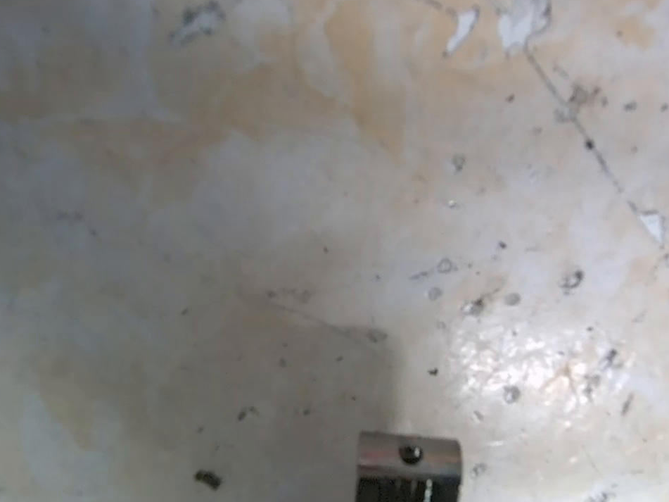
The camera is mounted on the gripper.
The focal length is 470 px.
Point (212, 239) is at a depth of 0.09 metres.
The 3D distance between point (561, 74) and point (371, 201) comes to 0.04 metres.
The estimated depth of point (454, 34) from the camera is 0.08 metres.
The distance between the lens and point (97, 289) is 0.09 metres.
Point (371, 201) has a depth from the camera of 0.08 metres.
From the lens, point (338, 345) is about 0.09 metres away.
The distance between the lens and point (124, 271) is 0.09 metres.
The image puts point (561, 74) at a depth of 0.08 metres.
